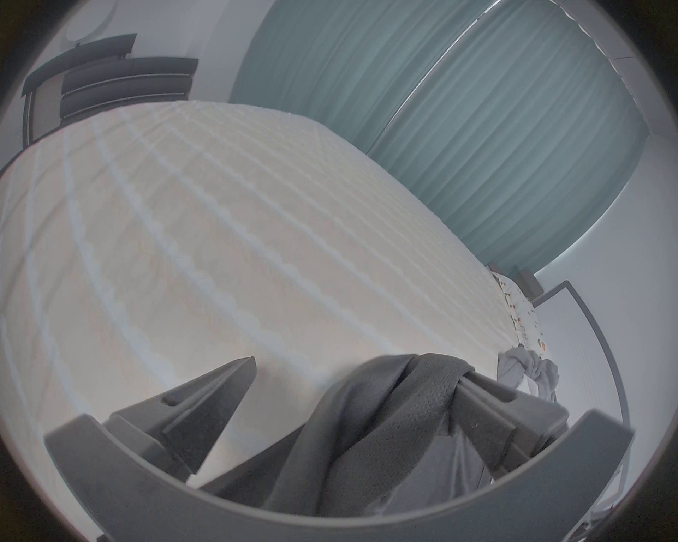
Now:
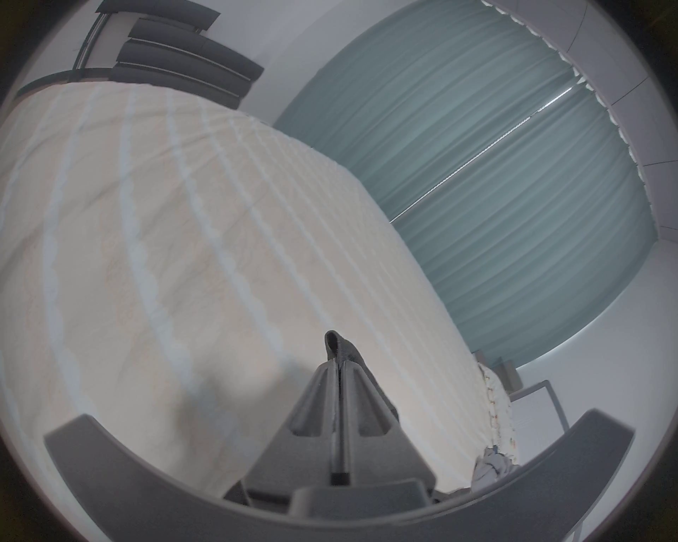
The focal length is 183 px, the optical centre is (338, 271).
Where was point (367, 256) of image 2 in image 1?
[326, 171]
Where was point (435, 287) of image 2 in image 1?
[431, 206]
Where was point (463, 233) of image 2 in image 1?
[443, 145]
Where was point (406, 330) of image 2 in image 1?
[378, 223]
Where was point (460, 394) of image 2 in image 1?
[465, 289]
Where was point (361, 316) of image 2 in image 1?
[314, 206]
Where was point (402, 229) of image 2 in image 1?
[382, 158]
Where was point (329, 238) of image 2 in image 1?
[279, 160]
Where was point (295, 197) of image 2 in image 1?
[242, 140]
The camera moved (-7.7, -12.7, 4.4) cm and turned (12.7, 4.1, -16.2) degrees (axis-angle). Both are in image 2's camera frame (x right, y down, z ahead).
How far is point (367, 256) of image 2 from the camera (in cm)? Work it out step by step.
Match in image 1: (326, 171)
Lens distortion: too large to triangulate
Estimated depth ~ 44.9 cm
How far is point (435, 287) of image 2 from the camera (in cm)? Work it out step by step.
Match in image 1: (431, 206)
Lens distortion: too large to triangulate
Estimated depth ~ 133.0 cm
